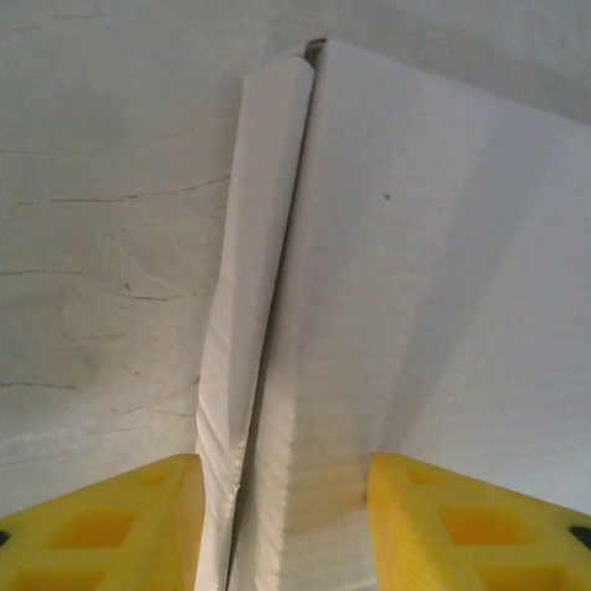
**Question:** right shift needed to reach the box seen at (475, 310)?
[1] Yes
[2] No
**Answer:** [1] Yes

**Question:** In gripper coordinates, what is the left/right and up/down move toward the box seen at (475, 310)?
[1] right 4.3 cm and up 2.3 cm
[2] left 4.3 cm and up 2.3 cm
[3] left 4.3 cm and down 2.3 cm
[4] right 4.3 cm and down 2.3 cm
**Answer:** [1] right 4.3 cm and up 2.3 cm

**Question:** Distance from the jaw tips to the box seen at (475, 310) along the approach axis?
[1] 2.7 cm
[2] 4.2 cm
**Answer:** [1] 2.7 cm

